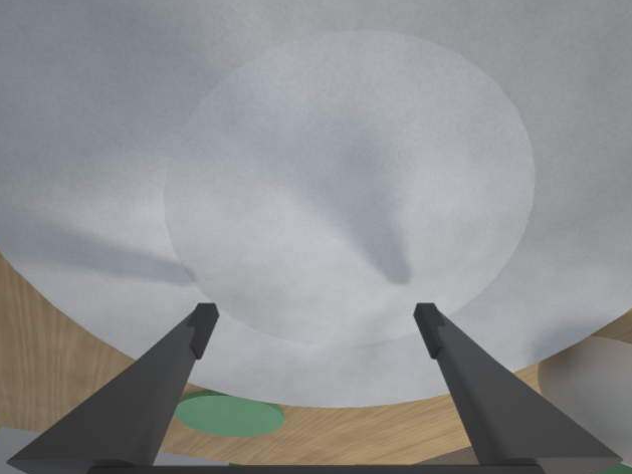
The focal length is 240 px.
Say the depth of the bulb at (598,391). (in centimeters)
approximately 11.0 centimeters
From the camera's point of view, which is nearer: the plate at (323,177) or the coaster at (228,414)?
the plate
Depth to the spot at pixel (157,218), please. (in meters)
approximately 0.091 meters
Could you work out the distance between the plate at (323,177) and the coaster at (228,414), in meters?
approximately 0.220 meters
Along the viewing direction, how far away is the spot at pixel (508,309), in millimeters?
approximately 114 millimeters
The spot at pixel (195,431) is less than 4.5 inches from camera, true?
no
